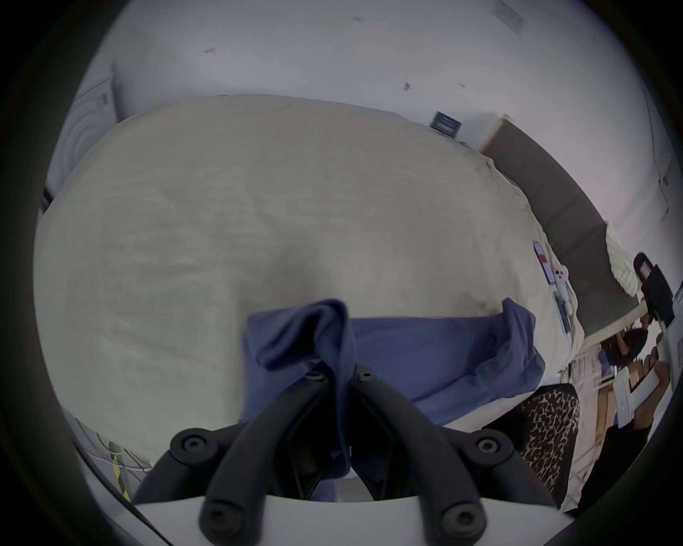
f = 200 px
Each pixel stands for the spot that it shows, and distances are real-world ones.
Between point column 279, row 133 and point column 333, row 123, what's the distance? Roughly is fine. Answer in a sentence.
The distance from point column 279, row 133 to point column 333, row 123 is 21 centimetres.
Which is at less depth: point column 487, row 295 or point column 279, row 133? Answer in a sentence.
Comparing point column 487, row 295 with point column 279, row 133, the nearer to the camera is point column 487, row 295.
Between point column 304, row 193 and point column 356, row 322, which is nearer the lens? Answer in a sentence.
Weighing point column 356, row 322 against point column 304, row 193 for camera distance, the nearer is point column 356, row 322.
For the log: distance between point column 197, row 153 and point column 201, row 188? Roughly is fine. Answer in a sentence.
The segment joining point column 197, row 153 and point column 201, row 188 has a length of 14 centimetres.
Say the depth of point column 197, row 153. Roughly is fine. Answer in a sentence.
The camera sees point column 197, row 153 at a depth of 32 centimetres.
